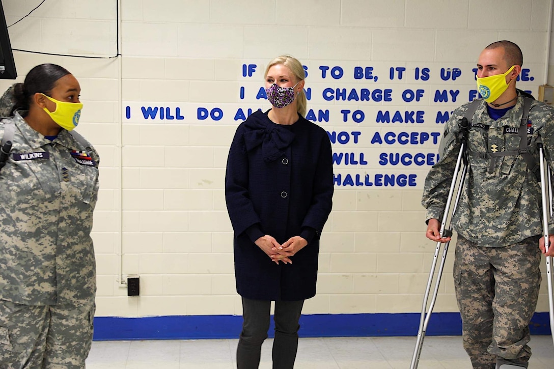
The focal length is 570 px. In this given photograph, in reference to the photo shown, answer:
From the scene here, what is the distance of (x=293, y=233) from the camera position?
2721mm

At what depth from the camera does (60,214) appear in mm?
2258

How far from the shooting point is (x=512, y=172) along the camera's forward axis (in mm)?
2723

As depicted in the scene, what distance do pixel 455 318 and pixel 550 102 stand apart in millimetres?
1713

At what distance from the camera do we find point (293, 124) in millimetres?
2803

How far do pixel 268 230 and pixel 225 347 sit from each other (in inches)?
60.3

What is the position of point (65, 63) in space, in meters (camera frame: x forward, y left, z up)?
(3.80, 1.40, 0.80)

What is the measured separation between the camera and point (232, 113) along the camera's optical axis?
3953 mm

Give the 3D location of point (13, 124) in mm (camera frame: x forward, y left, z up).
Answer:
(2242, 1032, 233)

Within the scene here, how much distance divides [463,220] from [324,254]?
56.0 inches

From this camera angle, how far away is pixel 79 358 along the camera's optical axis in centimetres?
238

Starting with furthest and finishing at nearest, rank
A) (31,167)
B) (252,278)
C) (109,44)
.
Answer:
(109,44) → (252,278) → (31,167)

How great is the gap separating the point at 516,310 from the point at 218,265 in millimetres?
2032

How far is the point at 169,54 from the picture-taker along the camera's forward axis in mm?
3867

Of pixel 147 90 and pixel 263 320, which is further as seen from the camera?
pixel 147 90

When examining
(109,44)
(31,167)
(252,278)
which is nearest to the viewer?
(31,167)

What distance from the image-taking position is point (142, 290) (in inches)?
157

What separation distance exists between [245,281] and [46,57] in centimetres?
217

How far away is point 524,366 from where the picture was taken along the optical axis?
2.78m

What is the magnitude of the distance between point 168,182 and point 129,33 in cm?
103

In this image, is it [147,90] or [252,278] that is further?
[147,90]

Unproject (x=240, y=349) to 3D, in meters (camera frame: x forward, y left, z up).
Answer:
(2.77, 0.18, -0.80)
